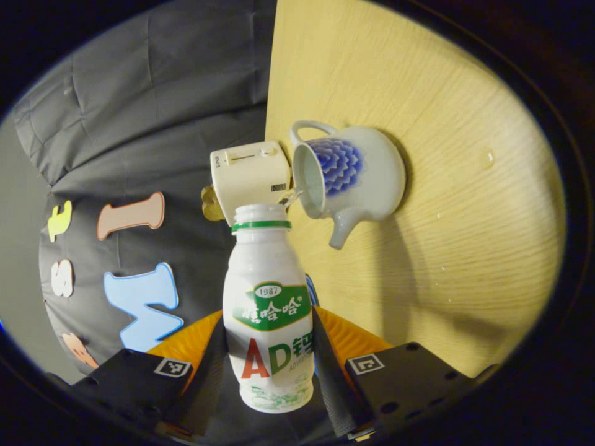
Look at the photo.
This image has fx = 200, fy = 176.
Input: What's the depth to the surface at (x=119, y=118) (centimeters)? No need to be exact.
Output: ~34 centimeters.
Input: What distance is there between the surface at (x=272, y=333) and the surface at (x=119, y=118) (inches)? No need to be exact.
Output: ~29 inches.
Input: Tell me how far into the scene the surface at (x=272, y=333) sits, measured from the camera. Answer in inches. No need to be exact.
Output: ~3 inches.
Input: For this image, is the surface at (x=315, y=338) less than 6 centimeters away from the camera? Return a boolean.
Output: False
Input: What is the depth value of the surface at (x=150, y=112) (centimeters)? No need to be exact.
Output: ~39 centimeters.
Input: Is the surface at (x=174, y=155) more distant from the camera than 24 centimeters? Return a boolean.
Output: True
